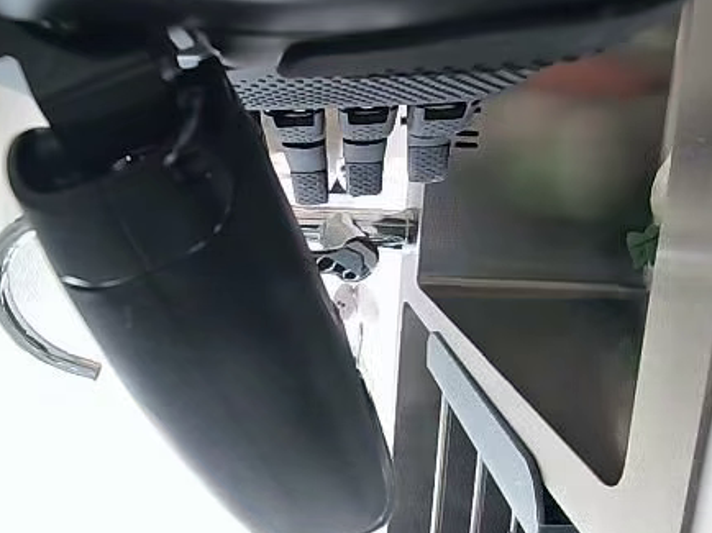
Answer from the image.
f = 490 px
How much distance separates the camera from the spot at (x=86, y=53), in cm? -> 5 centimeters
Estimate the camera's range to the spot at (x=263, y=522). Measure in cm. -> 8 centimeters
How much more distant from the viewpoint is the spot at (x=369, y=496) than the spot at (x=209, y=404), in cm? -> 2 centimeters
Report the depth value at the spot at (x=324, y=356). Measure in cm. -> 7 centimeters
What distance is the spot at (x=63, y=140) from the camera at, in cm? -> 5 centimeters
